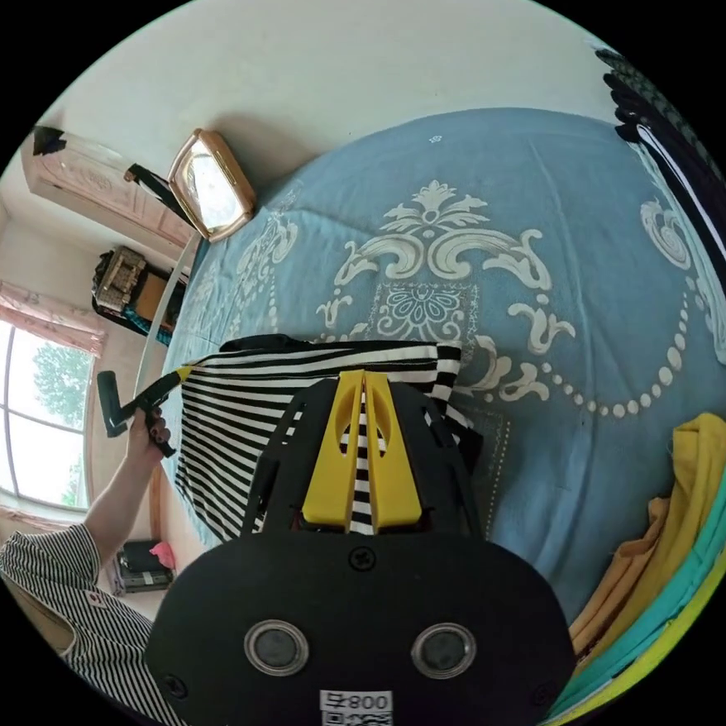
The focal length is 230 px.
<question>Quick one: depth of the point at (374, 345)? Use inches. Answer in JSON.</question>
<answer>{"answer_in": 9.6}</answer>
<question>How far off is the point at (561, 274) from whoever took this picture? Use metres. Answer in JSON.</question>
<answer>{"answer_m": 0.172}</answer>
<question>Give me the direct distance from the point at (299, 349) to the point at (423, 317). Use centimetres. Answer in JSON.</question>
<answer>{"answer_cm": 16.5}</answer>
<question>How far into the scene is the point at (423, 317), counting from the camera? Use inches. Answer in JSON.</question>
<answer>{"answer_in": 9.6}</answer>
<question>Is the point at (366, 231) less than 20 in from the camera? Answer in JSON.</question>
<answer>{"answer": true}</answer>
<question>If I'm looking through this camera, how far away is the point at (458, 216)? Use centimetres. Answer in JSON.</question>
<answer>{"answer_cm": 25.0}</answer>
